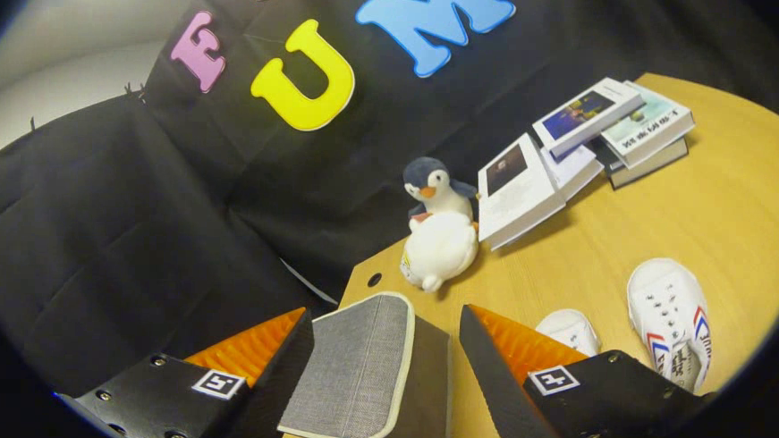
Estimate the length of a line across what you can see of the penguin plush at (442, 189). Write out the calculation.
True size ≈ 14.1 cm
Edges: (410, 194), (473, 186)
Size in the image = √((473 − 410)² + (194 − 186)²) = 64 px
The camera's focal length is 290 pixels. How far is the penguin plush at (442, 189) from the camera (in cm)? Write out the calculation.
Depth = focal length × true size ÷ size in the image = 290 × 14.1 ÷ 64 = 63.9 cm
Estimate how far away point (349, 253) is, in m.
1.078
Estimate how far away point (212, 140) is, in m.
0.972
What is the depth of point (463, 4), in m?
0.567
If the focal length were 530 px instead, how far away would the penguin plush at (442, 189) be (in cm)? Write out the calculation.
Depth = focal length × true size ÷ size in the image = 530 × 14.1 ÷ 64 = 116.8 cm
